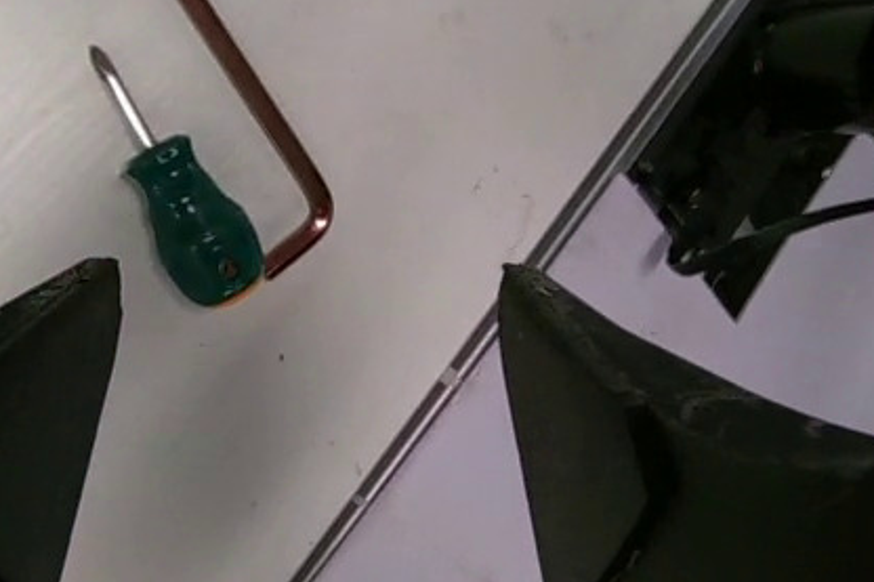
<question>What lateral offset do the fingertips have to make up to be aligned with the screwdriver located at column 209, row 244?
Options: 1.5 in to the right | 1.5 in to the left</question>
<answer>1.5 in to the left</answer>
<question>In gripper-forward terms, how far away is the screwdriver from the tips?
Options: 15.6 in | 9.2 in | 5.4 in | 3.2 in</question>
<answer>3.2 in</answer>
